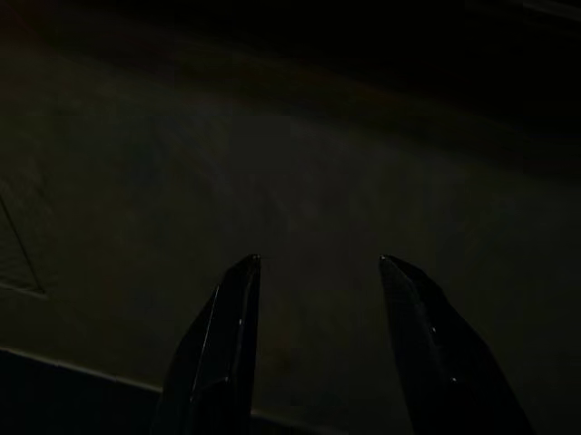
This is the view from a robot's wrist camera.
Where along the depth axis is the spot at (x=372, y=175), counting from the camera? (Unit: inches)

Looks like 12.9in.

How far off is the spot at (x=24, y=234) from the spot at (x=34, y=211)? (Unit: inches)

~2.2in

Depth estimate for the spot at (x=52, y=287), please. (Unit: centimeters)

About 53.6cm.

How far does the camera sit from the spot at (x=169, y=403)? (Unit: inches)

It's 2.6in away.

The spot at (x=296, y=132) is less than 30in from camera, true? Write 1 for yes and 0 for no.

1

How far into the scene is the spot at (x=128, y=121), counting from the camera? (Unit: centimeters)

I'd say 33.1cm.

